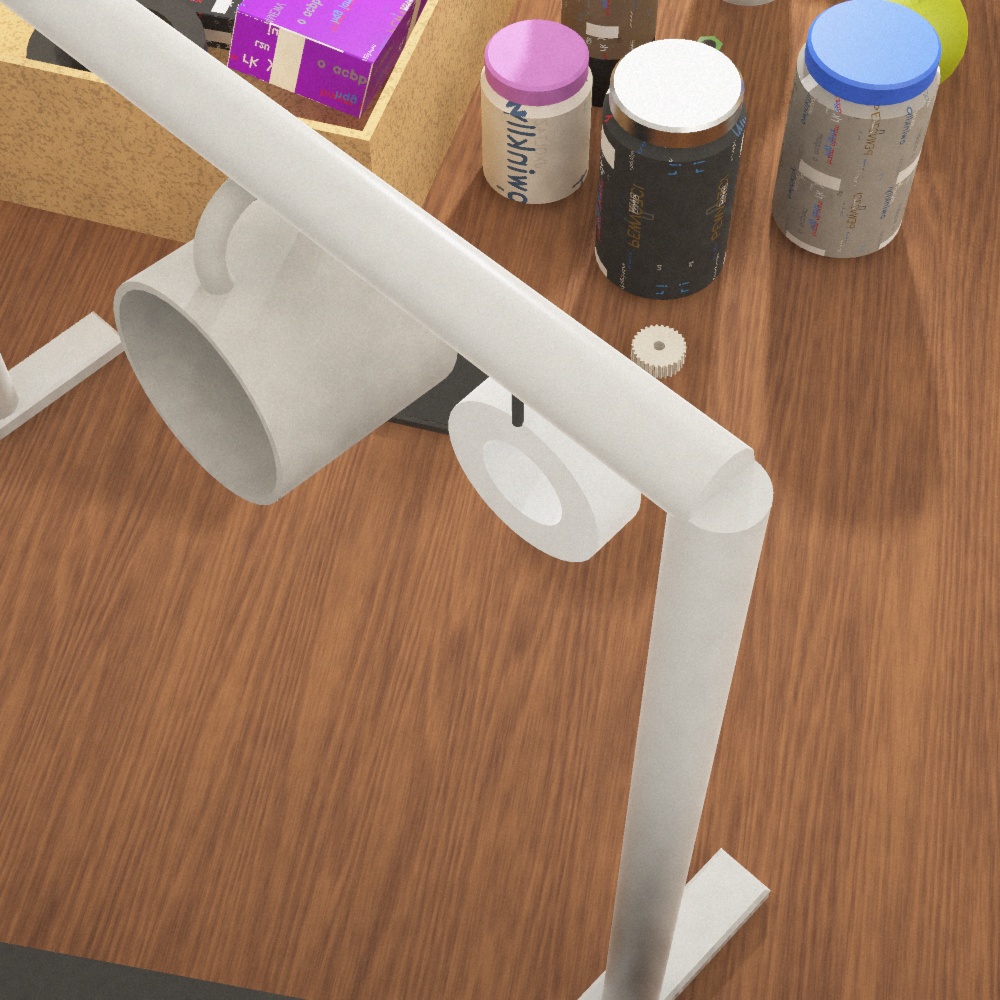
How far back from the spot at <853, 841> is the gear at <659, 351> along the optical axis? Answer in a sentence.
How much farther the gear at <659, 351> is than the spot at <853, 841> from the camera: 6 inches.
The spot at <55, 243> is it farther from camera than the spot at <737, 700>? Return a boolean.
True
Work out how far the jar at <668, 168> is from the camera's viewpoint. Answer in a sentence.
The jar at <668, 168> lies at roughly 35 inches from the camera.
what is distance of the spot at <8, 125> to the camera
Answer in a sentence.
From the lens, the spot at <8, 125> is about 38 inches away.
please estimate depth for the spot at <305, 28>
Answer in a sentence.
From the viewpoint of this photo, the spot at <305, 28> is 39 inches away.
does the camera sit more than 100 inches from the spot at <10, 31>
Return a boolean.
False
